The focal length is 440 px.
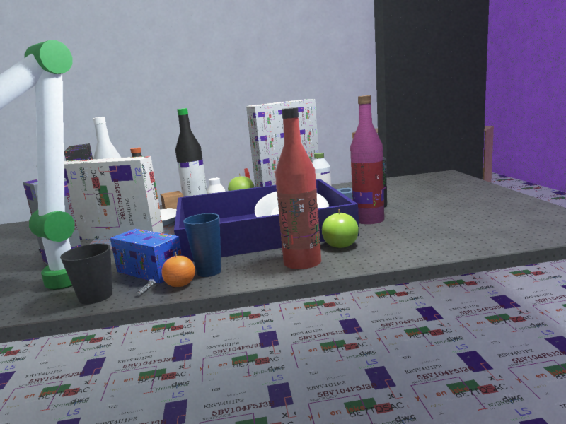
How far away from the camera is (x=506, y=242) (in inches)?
34.84

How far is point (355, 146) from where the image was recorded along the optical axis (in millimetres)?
1034

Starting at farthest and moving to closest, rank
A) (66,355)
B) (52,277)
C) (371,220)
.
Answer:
(66,355), (371,220), (52,277)

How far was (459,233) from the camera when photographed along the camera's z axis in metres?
0.96

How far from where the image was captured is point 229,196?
1.21 m

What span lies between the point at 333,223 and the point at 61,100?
577 mm

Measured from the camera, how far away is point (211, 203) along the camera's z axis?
1207mm

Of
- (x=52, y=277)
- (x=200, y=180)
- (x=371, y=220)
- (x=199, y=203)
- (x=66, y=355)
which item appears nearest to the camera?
(x=52, y=277)

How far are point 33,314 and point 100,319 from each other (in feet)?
0.40

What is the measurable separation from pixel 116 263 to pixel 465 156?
173.8 cm

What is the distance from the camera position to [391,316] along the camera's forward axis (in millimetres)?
1903

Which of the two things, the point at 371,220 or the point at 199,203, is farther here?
the point at 199,203

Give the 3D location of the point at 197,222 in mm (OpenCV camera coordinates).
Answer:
(-169, 20, 875)

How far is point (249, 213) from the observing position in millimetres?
1236

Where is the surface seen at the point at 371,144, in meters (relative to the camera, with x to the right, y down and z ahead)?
(0.205, -0.156, 1.020)

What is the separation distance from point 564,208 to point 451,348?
0.79m

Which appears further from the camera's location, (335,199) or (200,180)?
(200,180)

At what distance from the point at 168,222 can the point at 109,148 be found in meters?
0.26

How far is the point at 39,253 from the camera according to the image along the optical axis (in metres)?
1.08

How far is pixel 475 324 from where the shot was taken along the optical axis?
5.866ft

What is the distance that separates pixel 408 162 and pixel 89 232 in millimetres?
1457

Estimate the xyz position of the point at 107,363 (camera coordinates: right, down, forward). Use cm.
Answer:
(-69.4, 60.1, 175.1)

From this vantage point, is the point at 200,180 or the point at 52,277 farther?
the point at 200,180
